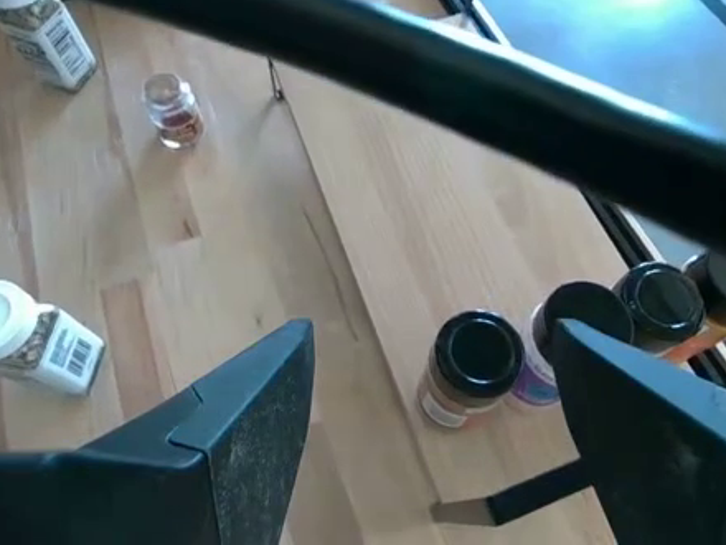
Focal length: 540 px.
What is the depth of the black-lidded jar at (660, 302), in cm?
27.6
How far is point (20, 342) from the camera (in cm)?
30.6
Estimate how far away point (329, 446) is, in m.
0.378
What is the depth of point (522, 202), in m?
0.430
